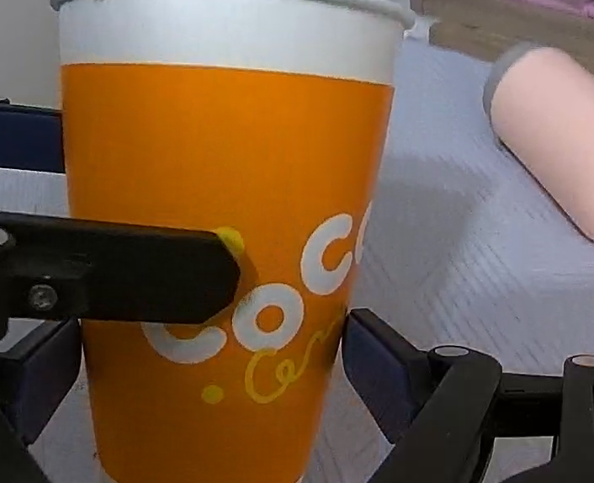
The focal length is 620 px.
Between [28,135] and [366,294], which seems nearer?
[28,135]

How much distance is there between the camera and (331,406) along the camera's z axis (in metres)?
0.24

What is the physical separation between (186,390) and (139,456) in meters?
0.02

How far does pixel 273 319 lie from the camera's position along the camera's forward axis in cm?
11.3

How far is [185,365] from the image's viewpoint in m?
0.11

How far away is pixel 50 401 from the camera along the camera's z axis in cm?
10.7

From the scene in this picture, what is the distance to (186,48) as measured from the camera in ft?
0.31

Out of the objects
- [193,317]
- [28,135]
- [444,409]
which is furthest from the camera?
[28,135]

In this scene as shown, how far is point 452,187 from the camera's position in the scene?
0.33 meters

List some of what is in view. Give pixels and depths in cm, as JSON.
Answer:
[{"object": "pink cup", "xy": [582, 146], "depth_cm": 27.0}, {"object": "pale blue tabletop", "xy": [554, 315], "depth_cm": 25.7}]

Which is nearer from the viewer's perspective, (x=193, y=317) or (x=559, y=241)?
(x=193, y=317)

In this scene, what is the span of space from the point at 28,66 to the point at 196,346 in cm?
130.7

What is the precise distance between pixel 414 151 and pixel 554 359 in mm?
155

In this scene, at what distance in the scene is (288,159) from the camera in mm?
106

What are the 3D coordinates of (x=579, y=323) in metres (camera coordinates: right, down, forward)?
(0.123, 0.037, 0.252)

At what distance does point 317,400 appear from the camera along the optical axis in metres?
0.13

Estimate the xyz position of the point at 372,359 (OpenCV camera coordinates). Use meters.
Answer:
(0.014, 0.022, 0.117)

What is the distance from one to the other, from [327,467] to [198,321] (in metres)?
0.13
